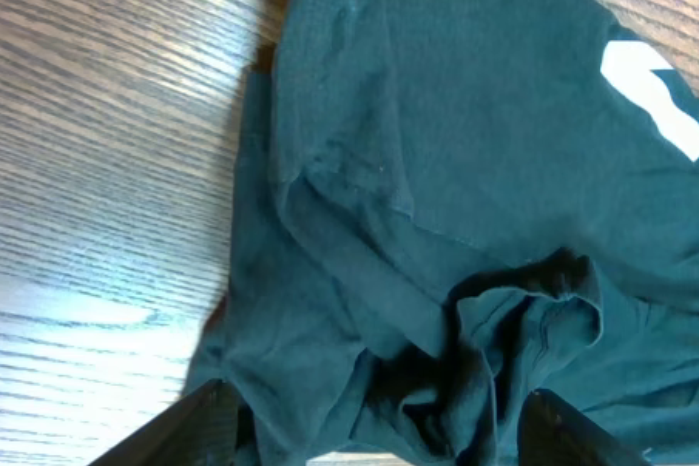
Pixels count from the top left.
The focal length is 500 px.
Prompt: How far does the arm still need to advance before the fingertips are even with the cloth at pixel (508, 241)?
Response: 15.4 cm

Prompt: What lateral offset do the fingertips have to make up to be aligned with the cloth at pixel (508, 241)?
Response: 6.4 cm to the right

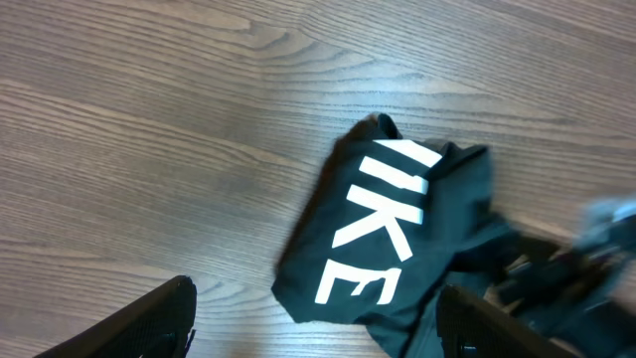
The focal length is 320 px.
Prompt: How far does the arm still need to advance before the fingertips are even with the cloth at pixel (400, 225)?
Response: 20.6 cm

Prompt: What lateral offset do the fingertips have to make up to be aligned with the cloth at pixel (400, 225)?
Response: 8.4 cm to the right

